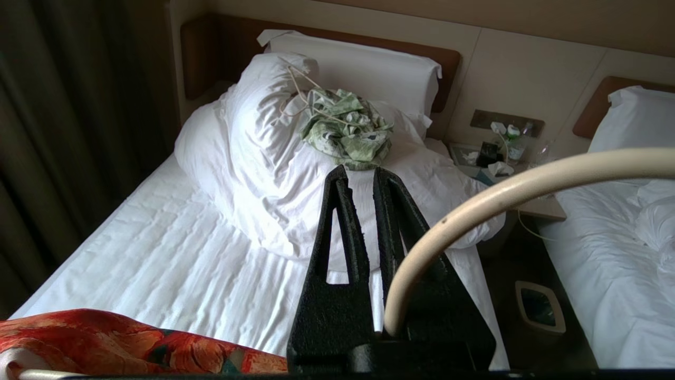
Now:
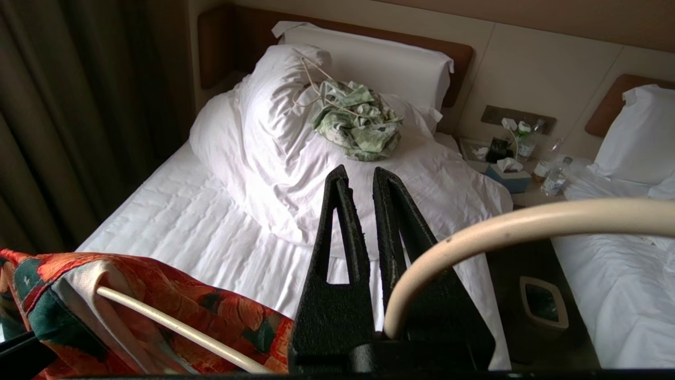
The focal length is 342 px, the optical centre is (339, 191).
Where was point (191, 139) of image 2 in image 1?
[176, 151]
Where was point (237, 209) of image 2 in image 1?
[225, 223]
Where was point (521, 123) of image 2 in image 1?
[510, 127]
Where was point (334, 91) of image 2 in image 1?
[322, 99]
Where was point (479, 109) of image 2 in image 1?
[467, 114]
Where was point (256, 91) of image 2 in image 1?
[242, 101]
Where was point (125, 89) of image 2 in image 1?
[107, 101]
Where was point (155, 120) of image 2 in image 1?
[139, 132]
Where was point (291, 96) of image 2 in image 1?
[278, 106]
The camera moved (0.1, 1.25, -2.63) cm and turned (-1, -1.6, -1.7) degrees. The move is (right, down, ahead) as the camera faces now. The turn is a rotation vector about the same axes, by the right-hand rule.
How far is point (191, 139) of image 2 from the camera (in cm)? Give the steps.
Match in image 1: (176, 151)
Lens distortion: small
Without the rotation = (176, 151) rotated by (1, 1.6, 1.7) degrees = (189, 141)
Disparity in x = 189 − 191 = -2 px, too small to triangulate
Depth ≈ 130.4 cm
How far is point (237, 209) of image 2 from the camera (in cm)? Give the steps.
Match in image 1: (225, 223)
Lens distortion: small
Without the rotation = (225, 223) rotated by (1, 1.6, 1.7) degrees = (235, 214)
Disparity in y = 214 − 209 = 5 px, too small to triangulate
Depth ≈ 112.5 cm
